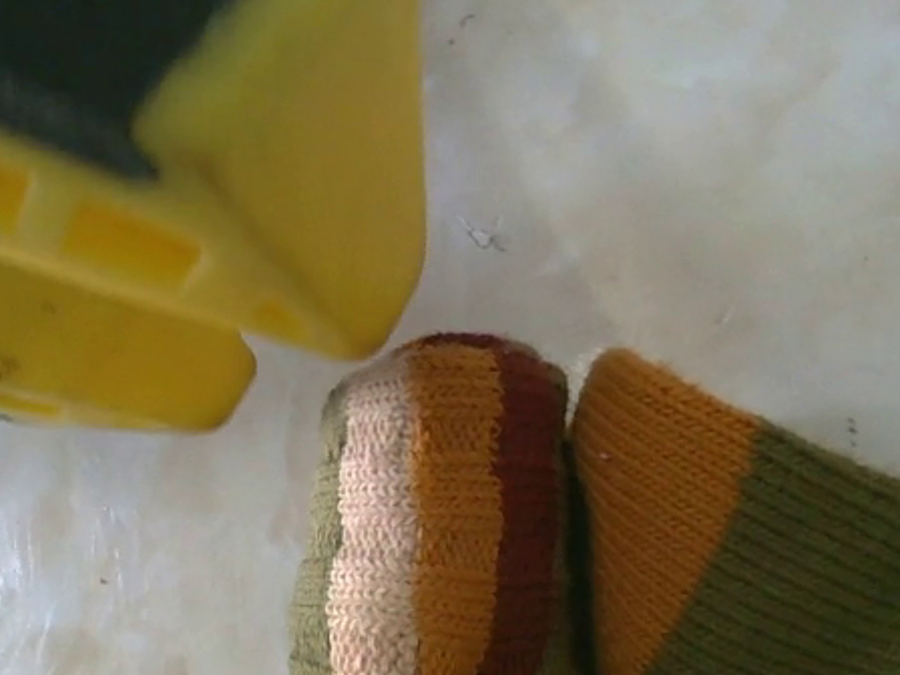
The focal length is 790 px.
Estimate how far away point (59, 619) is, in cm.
16.3
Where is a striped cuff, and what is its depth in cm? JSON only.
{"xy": [432, 507], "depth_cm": 8.4}
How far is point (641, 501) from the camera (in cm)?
9.4
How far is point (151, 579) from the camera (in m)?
0.156
